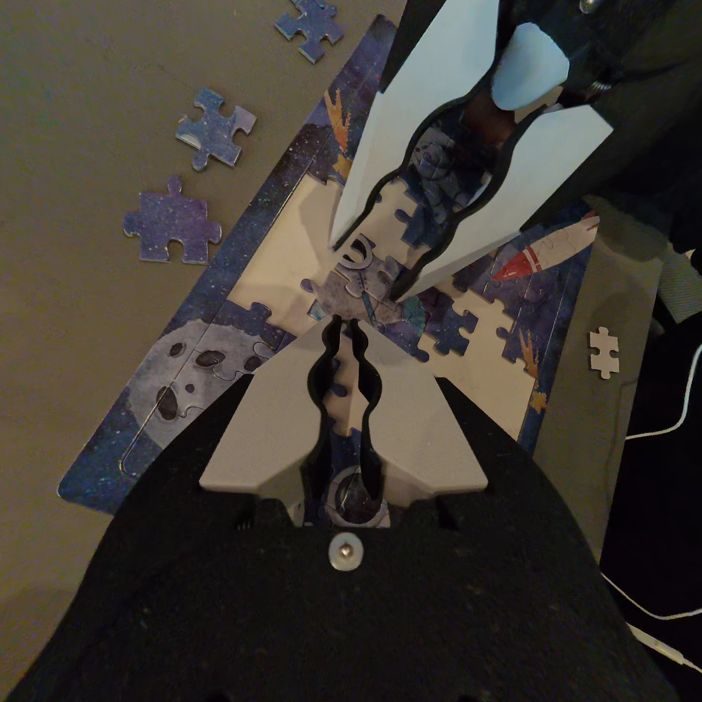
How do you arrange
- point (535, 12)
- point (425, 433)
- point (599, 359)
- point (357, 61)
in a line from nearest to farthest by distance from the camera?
point (425, 433), point (535, 12), point (357, 61), point (599, 359)

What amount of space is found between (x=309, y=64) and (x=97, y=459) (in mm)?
221

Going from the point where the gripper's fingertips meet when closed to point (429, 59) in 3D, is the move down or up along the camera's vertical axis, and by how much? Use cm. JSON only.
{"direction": "up", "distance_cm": 8.8}

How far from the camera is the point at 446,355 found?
6.86 inches

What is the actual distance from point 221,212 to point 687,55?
175 mm

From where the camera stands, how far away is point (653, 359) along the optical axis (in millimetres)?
244

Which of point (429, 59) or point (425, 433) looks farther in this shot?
point (429, 59)

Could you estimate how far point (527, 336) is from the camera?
197 mm

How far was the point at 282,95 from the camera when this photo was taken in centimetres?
15.7

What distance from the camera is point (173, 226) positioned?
0.132 meters

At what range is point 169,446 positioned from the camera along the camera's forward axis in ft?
0.240

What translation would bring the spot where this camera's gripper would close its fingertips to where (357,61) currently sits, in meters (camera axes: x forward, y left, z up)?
(0.022, -0.004, 0.158)

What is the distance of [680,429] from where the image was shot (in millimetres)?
208

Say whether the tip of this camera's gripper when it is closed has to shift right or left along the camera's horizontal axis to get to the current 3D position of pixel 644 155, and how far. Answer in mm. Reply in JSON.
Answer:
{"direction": "right", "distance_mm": 200}

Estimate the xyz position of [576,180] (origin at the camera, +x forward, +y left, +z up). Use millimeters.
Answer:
(113, -87, 65)

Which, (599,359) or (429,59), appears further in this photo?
(599,359)

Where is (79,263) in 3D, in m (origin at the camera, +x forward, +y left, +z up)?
(0.119, 0.110, 0.036)

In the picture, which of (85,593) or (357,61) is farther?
(357,61)

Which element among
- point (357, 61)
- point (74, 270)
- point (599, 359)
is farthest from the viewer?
point (599, 359)

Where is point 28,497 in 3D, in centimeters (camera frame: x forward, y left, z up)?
(10.7, 11.7, -5.3)

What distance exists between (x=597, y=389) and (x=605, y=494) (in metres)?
0.073

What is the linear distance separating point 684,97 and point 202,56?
0.199 metres

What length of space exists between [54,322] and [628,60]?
0.220 m

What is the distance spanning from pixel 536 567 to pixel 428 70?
0.148 metres

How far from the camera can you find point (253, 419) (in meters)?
0.080

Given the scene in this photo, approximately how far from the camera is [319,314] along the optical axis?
0.495 ft

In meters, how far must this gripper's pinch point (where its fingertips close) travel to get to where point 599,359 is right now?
0.196
